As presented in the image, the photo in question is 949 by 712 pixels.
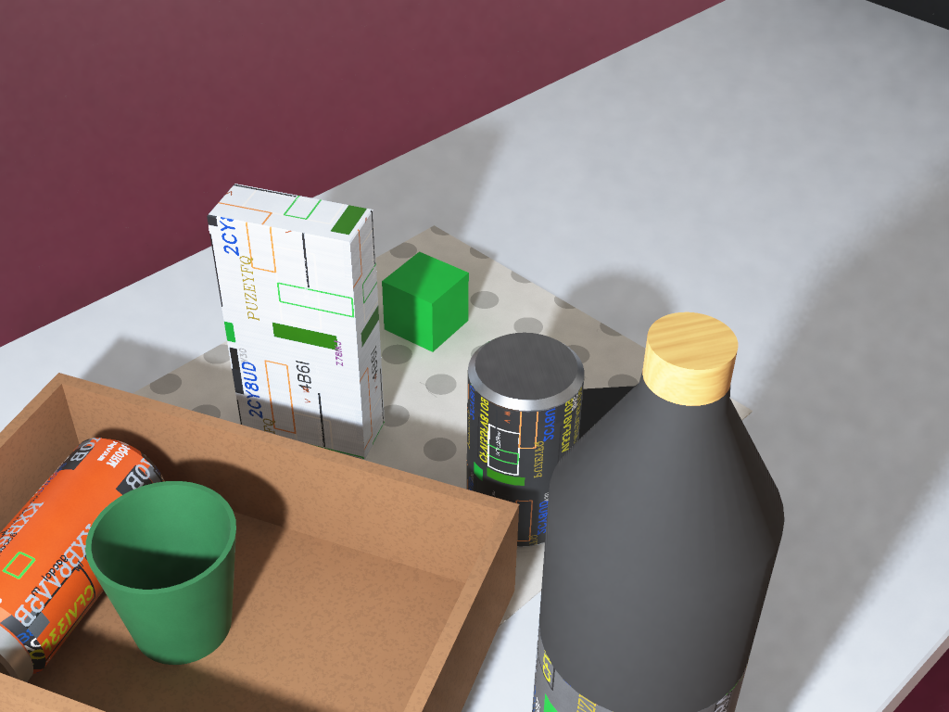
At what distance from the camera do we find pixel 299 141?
2692mm

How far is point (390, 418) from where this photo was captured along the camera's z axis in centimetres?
81.4

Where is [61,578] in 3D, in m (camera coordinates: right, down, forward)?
(-0.221, 0.119, 0.637)

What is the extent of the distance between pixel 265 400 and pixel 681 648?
1.342 feet

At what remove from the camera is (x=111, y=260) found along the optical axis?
2.340m

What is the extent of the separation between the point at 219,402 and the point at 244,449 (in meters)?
0.132

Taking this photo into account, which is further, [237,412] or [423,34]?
[423,34]

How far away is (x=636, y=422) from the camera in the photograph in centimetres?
41.0

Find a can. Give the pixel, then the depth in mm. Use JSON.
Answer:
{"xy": [522, 422], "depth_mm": 655}

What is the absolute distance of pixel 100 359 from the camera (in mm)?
859

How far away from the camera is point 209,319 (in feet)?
2.937

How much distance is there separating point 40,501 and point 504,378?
0.880ft

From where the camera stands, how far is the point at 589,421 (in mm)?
802

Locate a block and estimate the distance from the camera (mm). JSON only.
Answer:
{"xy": [425, 300], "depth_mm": 840}

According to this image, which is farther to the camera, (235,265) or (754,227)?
(754,227)

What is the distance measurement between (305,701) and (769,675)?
0.256 m

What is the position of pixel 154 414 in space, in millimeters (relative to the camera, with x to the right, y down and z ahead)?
(-191, 35, 711)

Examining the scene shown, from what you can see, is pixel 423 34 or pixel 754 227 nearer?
pixel 754 227

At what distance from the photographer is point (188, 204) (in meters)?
2.493
